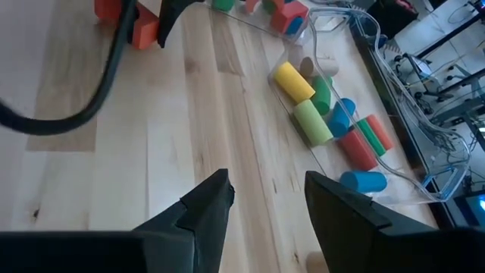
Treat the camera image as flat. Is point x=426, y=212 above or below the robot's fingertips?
Below
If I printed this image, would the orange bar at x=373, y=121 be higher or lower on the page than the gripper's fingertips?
Higher
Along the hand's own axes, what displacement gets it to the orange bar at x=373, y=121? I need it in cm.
right: 18.7, down: 5.8, forward: 27.5
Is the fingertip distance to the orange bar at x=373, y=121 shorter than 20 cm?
No
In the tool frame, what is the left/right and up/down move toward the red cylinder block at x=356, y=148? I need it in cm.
right: 14.7, down: 8.4
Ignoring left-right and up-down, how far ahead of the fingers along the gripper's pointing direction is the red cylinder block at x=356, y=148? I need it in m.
0.232
